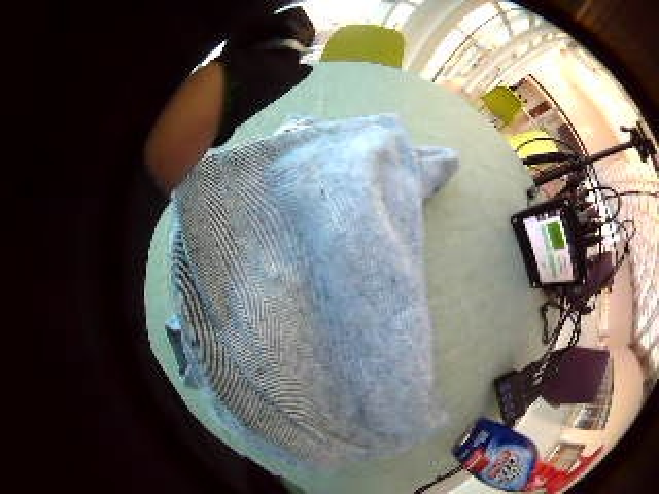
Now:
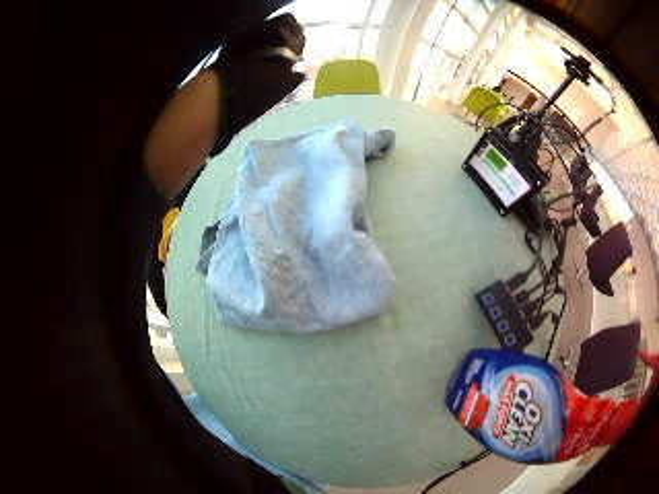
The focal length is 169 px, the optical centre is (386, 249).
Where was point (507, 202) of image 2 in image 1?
[543, 280]
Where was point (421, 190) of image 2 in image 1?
[476, 270]
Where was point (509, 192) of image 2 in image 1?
[551, 271]
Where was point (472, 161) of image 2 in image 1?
[527, 221]
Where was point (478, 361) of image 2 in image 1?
[486, 433]
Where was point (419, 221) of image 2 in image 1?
[469, 320]
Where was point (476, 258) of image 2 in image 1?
[505, 346]
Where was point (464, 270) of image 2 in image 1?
[493, 362]
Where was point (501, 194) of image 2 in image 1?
[541, 269]
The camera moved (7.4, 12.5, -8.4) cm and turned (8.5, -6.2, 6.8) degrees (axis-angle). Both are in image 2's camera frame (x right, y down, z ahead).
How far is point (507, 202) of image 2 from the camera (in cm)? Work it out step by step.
Same point in image 1: (543, 280)
Lens distortion: too large to triangulate
Depth ≈ 24.4 cm
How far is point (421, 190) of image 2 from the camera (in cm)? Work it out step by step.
Same point in image 1: (476, 270)
Lens distortion: too large to triangulate
Depth ≈ 24.4 cm
